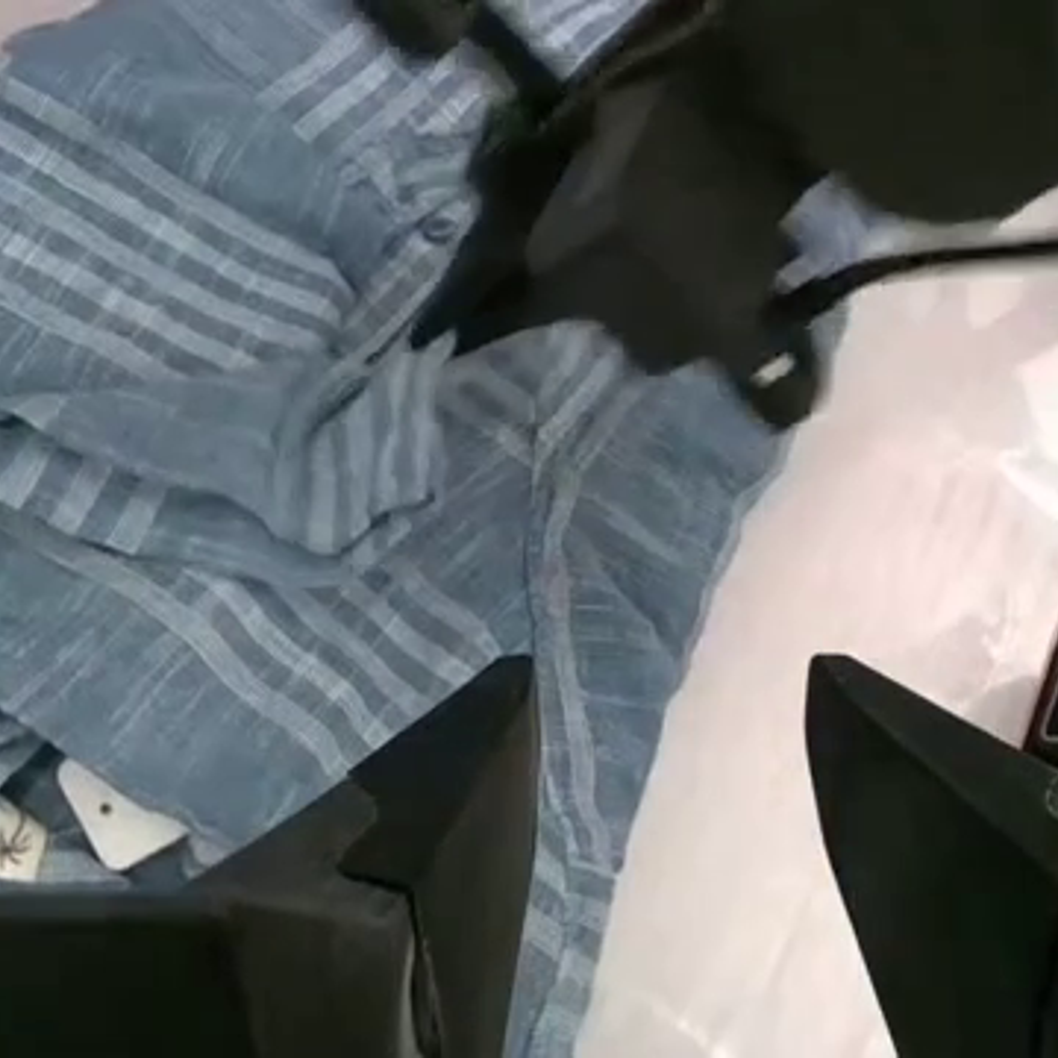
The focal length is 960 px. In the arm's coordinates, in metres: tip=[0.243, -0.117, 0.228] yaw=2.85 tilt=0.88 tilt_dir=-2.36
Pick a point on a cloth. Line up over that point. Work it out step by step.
Cloth: pixel (83, 501)
Going straight down, the gripper lands at: (254, 841)
Gap right in the picture: about -0.065 m
Gap up in the picture: about 0.091 m
Picture right, in the arm's axes = (cos(yaw), sin(yaw)) = (cos(2.85), sin(2.85)) = (-0.958, 0.287)
Picture up, in the arm's axes = (-sin(yaw), cos(yaw)) = (-0.287, -0.958)
Move = gap right * picture right + gap up * picture up = -0.065 * (-0.958, 0.287) + 0.091 * (-0.287, -0.958) = (0.036, -0.106) m
New position = tip + move = (0.243, -0.117) + (0.036, -0.106) = (0.279, -0.223) m
Distance to move = sqrt(0.036^2 + (-0.106)^2) = 0.112 m
Lined up before the move (within 0.02 m)? 0.112 >= 0.02, so no
